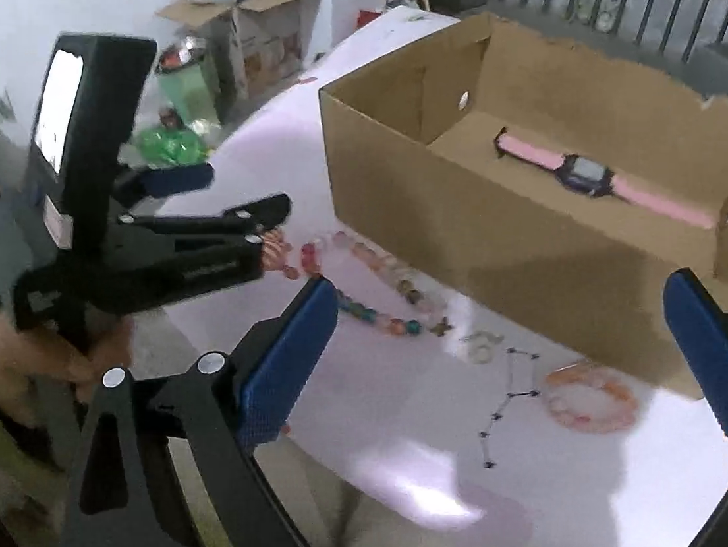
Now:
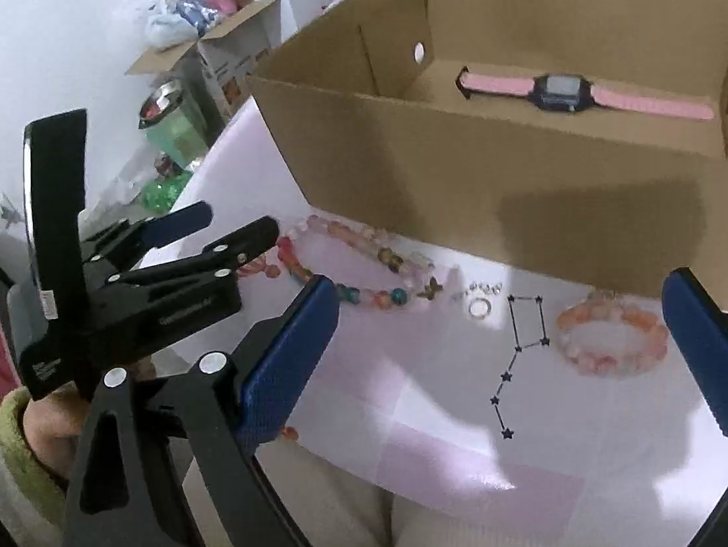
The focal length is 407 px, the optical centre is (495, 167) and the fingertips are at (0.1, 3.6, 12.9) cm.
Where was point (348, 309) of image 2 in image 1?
[361, 326]
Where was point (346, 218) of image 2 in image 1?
[372, 242]
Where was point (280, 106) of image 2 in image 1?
[338, 126]
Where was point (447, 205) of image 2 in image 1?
[467, 256]
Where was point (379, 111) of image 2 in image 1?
[426, 158]
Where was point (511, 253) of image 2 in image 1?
[516, 311]
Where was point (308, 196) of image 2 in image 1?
[339, 212]
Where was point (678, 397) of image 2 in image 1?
[635, 459]
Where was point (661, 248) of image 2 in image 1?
[645, 336]
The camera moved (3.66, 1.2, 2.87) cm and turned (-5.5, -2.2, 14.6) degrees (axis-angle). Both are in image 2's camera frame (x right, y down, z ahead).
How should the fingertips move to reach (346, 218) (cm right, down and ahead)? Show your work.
In image 1: (372, 242)
Lens distortion: small
Corrected for the turn = (372, 242) rotated by (5.5, 2.2, -14.6) degrees = (408, 228)
Shift in x = 408 - 346 = 62 px
Pixels from centre = 408 - 495 = -87 px
Depth = (focal length × move right - pixels from centre × move ahead) / shift = (407 × 3.66 - (-87) × 2.87) / 62 = (1489.62 - (-249.69)) / 62 = 1739.31 / 62 = 28.1 cm
Right of the camera ≈ -10.9 cm
Down from the camera ≈ 3.7 cm
From the fingertips = (right, down, depth) - fingertips = (-10.9, 3.7, 28.1) - (0.1, 3.6, 12.9) = (-11.0, 0.1, 15.2) cm
Between the fingers? no
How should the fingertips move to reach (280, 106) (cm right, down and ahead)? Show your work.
In image 1: (338, 126)
Lens distortion: too large to triangulate
Estimated depth ≈ 20.8 cm
Right of the camera ≈ -12.3 cm
Down from the camera ≈ -3.5 cm
From the fingertips = (right, down, depth) - fingertips = (-12.3, -3.5, 20.8) - (0.1, 3.6, 12.9) = (-12.4, -7.1, 7.9) cm
Between the fingers? no
